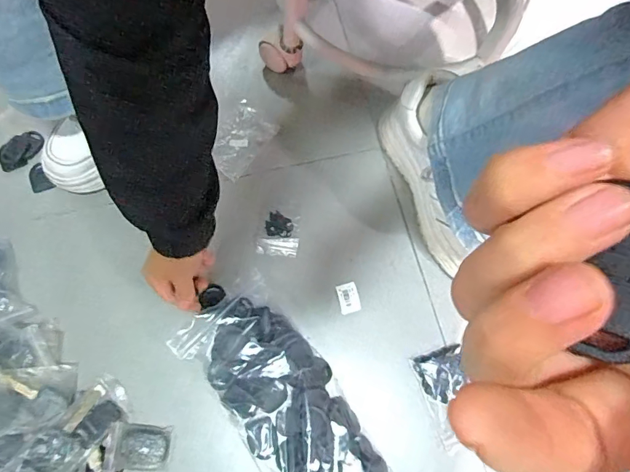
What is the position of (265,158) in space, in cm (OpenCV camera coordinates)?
(-6.5, -10.1, 56.1)

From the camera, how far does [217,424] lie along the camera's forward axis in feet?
1.550

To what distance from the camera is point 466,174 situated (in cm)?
41.0

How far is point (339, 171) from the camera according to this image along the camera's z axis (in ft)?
1.866

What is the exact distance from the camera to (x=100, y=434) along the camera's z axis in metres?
0.441

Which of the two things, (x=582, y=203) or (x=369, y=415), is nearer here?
(x=582, y=203)

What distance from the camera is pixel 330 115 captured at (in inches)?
23.17

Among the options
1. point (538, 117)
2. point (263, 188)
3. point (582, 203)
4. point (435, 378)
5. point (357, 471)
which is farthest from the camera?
point (263, 188)

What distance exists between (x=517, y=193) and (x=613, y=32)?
0.793 feet

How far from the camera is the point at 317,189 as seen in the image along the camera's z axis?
1.838 feet

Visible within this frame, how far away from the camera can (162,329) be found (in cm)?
50.3

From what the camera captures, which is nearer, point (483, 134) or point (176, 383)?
point (483, 134)

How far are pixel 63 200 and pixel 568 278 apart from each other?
0.574 metres

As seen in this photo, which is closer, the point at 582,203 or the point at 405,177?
the point at 582,203

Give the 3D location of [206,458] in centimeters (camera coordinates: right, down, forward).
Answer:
(-11.7, 24.1, 46.1)

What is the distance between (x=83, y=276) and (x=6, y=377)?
13.0 cm

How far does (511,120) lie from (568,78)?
6.3 cm

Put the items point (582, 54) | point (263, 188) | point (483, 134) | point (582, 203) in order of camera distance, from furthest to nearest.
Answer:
point (263, 188)
point (483, 134)
point (582, 54)
point (582, 203)

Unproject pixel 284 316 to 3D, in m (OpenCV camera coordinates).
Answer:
(-0.035, 0.092, 0.496)

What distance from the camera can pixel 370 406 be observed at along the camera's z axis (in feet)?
1.584

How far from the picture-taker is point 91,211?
526 millimetres

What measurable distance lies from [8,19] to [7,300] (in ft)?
0.962

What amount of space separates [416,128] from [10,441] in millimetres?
532
